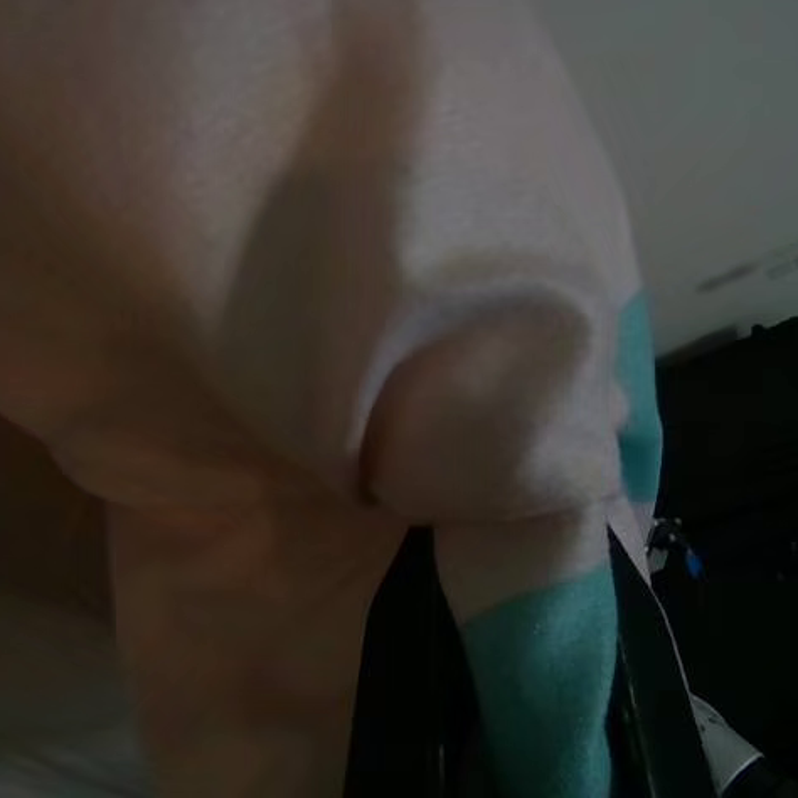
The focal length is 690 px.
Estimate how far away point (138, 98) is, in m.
0.066
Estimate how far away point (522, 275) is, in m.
0.068
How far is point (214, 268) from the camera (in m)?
0.070
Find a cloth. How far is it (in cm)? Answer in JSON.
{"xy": [280, 255], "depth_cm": 7.0}
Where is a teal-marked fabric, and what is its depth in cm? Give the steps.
Location: (537, 650)
Edges: (480, 701), (611, 679)
Size in pixels = sqrt((611 - 480)^2 + (701 - 679)^2) = 133 px
Physical size: about 1.3 cm
Distance = focal length * physical size / size in pixels = 690 * 1.3 / 133 = 6.7 cm
